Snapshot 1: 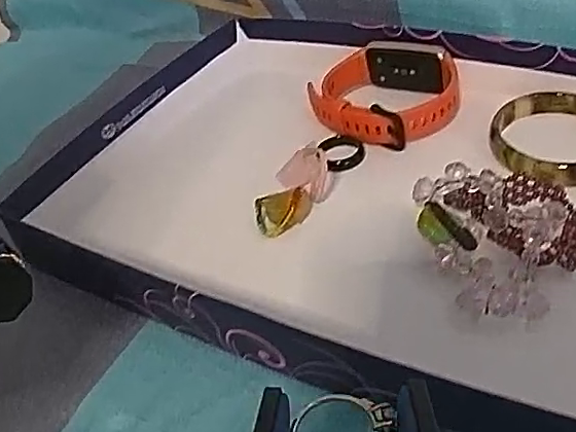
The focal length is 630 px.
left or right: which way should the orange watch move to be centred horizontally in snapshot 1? Left
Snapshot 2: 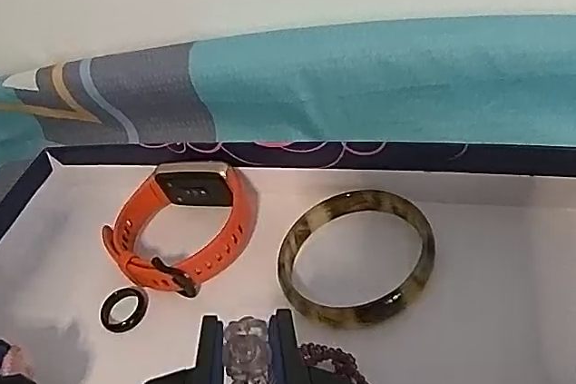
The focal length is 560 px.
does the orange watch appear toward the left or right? Left
